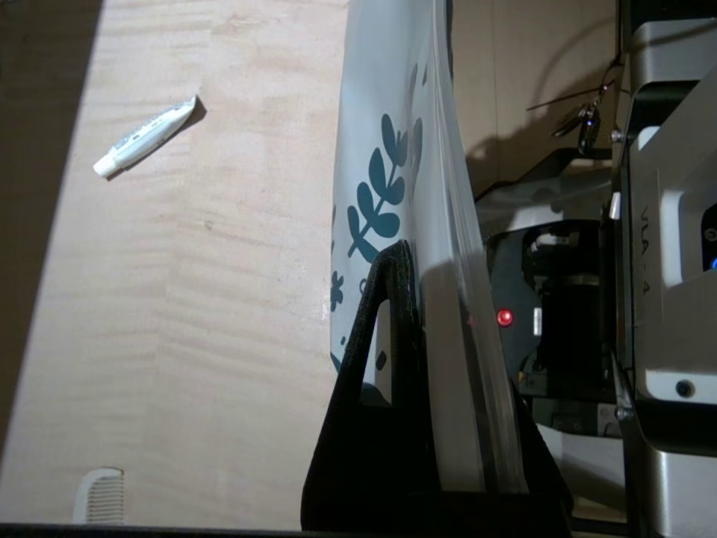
> The comb near (100, 494) closer than 0.1 metres to the lens?
No.
> Of the surface at (546, 45) and the surface at (305, 50), which lies nearer to the camera?
The surface at (305, 50).
> Estimate how far from the lens the small white tube near (144, 140) is. Measure in m.
0.283 metres.
> The surface at (177, 291) is less than 0.1 metres from camera, true?
No.
> Can you measure the surface at (546, 45) to the comb near (100, 494), in m?
1.195 metres.
> Checking: how far is the surface at (269, 433) from my camera right now, in m?
0.248 metres.
> Find the distance between the surface at (40, 167) and the camera. Measure in m.
0.300 metres.
> Tell me how far into the scene the surface at (671, 347) sits, measured from the camera. Measure in m.
0.280 metres.
